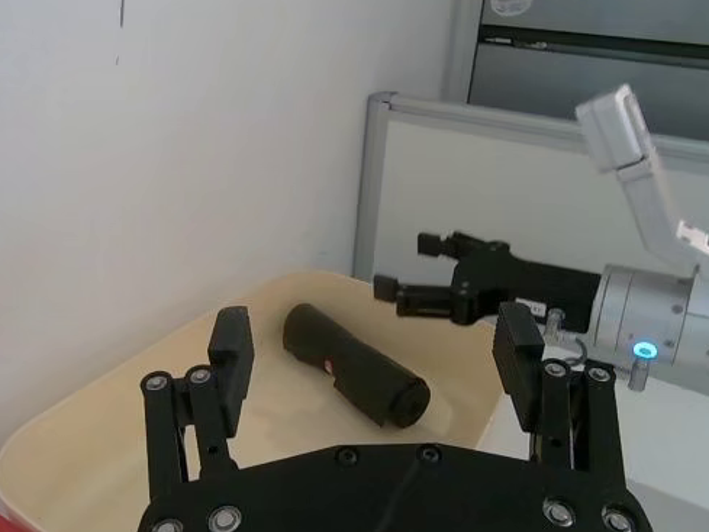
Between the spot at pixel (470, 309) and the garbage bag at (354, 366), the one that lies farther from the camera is the garbage bag at (354, 366).
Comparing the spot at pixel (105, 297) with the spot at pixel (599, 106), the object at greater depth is the spot at pixel (105, 297).
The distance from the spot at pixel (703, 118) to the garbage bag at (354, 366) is 58.6cm.
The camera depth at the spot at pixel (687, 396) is 65.6cm.
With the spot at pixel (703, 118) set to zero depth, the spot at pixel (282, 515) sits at -64.6cm.
